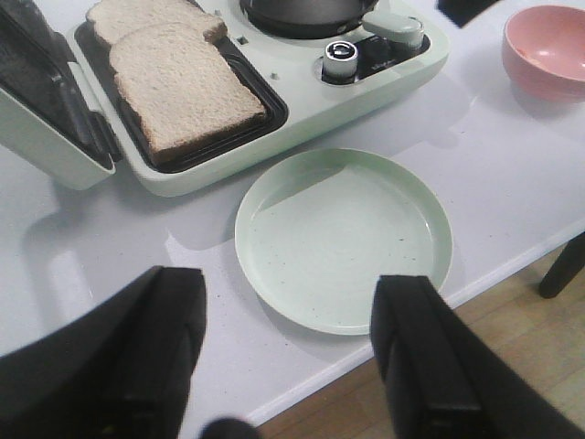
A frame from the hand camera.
Query: Please compare pixel 75,401 and pixel 376,242 and say which is nearer to the camera.
Result: Pixel 75,401
Query: Please compare pixel 256,40 and pixel 226,90 and say which is nearer to the camera.
Result: Pixel 226,90
Query: Please compare pixel 58,368 and pixel 19,298 and say which is nearer to the camera.
Result: Pixel 58,368
Query: What's the distance from my viewpoint to pixel 196,235?
Result: 16.0in
